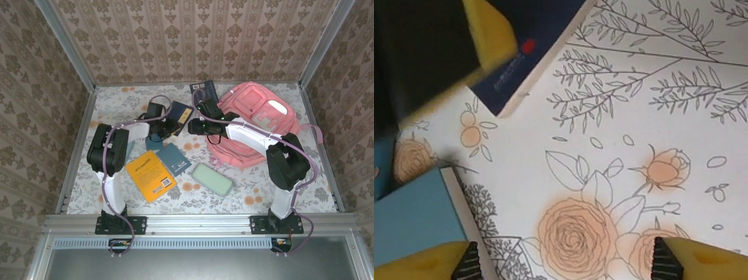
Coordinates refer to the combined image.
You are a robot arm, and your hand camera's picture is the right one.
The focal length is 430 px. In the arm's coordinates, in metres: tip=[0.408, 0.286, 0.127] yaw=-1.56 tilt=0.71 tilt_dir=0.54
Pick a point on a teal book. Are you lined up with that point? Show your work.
Teal book: pixel (404, 240)
Where the gripper would land if lowered straight down: (661, 209)
Gap right in the image ~ -0.133 m
Gap up in the image ~ -0.019 m
Image right, in the arm's axes = (cos(yaw), sin(yaw)) = (cos(-1.56), sin(-1.56)) = (0.011, -1.000)
Image up, in the arm's axes = (-sin(yaw), cos(yaw)) = (1.000, 0.011)
Move = gap right * image right + gap up * image up = -0.133 * (0.011, -1.000) + (-0.019) * (1.000, 0.011) = (-0.020, 0.133) m
Goal = tip + move = (0.408, 0.286) + (-0.020, 0.133) = (0.388, 0.419) m
Length of the move = sqrt((-0.020)**2 + 0.133**2) = 0.134 m
Lined up (within 0.02 m)? 0.134 >= 0.02, so no
